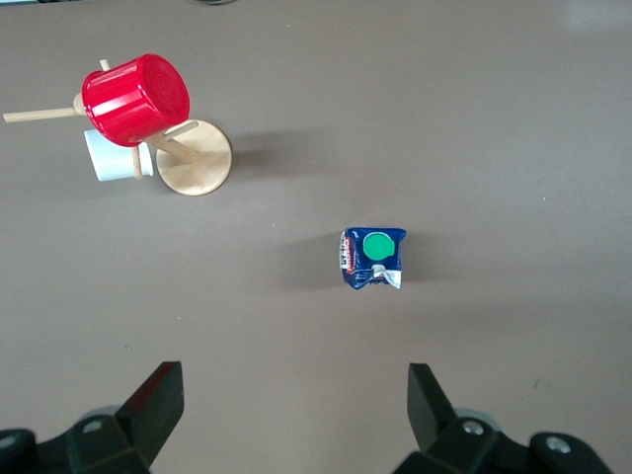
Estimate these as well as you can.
Operator: Compared to 2cm, is the green cap wider?
Options: Yes | No
Robot: Yes
